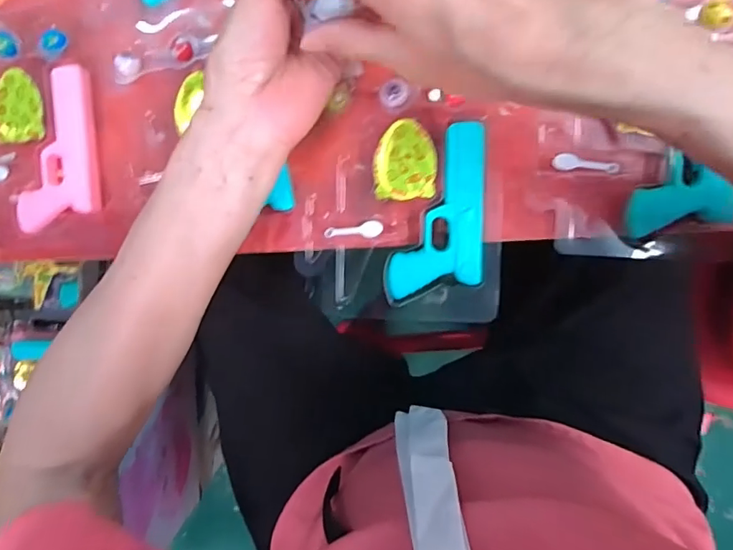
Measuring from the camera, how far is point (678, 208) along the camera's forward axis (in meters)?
0.345

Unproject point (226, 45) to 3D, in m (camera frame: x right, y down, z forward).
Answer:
(-0.072, -0.117, 0.238)

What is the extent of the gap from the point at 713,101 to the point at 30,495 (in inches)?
14.99

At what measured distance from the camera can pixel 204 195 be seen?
254mm

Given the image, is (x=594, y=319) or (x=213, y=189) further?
(x=594, y=319)

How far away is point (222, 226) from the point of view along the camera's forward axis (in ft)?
0.856

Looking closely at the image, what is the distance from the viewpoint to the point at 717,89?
21.4 cm

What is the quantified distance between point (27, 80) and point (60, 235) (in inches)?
4.70

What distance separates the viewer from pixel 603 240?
13.81 inches

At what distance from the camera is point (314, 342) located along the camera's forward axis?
2.372 ft

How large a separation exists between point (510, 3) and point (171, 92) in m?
0.245

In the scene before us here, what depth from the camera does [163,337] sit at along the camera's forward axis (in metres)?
0.278

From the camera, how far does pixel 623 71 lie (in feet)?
0.678

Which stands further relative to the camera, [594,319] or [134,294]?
[594,319]

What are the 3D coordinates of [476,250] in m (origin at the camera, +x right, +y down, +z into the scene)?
(0.070, -0.018, 0.341)

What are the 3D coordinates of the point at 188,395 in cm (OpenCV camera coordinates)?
(-27.2, 18.0, 73.1)

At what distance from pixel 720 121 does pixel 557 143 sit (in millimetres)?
135

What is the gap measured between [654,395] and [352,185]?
12.83 inches

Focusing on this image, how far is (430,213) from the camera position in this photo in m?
0.341

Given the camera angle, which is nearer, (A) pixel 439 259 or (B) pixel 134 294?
(B) pixel 134 294

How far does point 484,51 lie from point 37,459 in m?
0.313

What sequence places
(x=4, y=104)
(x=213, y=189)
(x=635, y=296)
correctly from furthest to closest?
(x=635, y=296)
(x=4, y=104)
(x=213, y=189)

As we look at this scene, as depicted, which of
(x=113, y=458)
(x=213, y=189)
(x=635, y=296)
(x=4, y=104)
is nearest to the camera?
(x=213, y=189)
